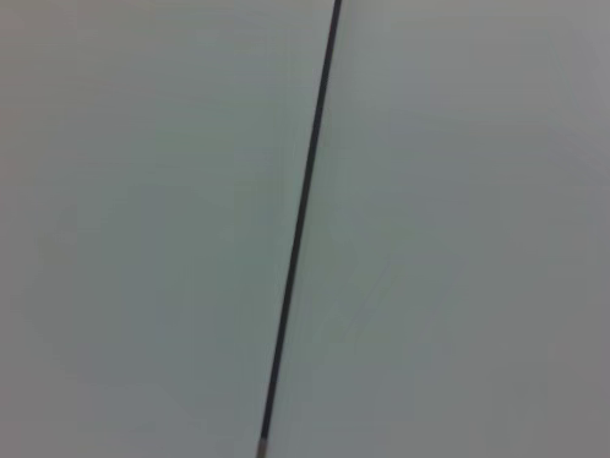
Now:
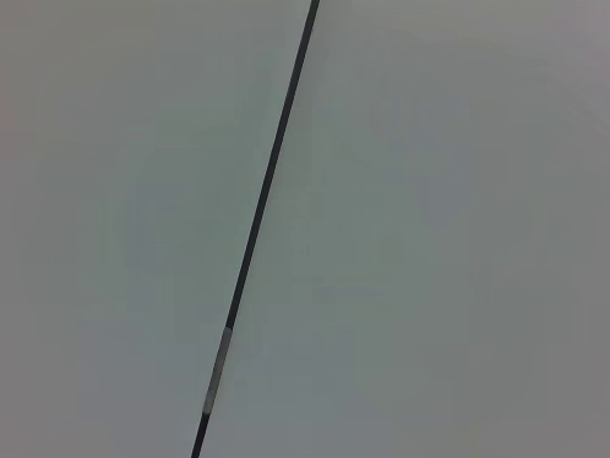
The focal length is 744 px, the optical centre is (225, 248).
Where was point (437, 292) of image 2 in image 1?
[473, 384]
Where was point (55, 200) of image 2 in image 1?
[79, 324]
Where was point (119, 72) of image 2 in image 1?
[133, 194]
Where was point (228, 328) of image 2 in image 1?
[263, 438]
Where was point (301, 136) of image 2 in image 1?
[317, 238]
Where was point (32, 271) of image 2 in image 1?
[61, 398]
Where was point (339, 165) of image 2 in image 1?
[358, 263]
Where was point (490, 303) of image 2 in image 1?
[530, 391]
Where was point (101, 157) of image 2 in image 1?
[121, 278]
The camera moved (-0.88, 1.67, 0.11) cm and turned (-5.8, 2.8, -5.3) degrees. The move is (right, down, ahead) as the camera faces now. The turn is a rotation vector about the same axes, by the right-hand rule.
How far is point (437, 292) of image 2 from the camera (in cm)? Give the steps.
Match in image 1: (473, 384)
Lens distortion: small
Corrected for the turn = (473, 384) rotated by (5.8, -2.8, 5.3) degrees = (420, 326)
Parallax in y = 326 - 292 = 34 px
Pixels from centre = 326 - 248 = 78 px
Depth = (focal length · move down - pixels from centre · move ahead) / parallax = (744 · 1.67 - 78 · 0.11) / 34 = (1242.48 - 8.58) / 34 = 1233.9 / 34 = 36.3 cm
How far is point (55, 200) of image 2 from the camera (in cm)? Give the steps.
Match in image 1: (79, 324)
Lens distortion: small
Corrected for the turn = (79, 324) rotated by (5.8, -2.8, 5.3) degrees = (39, 233)
Parallax in y = 233 - 200 = 33 px
Pixels from centre = 233 - 248 = -15 px
Depth = (focal length · move down - pixels from centre · move ahead) / parallax = (744 · 1.67 - (-15) · 0.11) / 33 = (1242.48 - (-1.65)) / 33 = 1244.13 / 33 = 37.7 cm
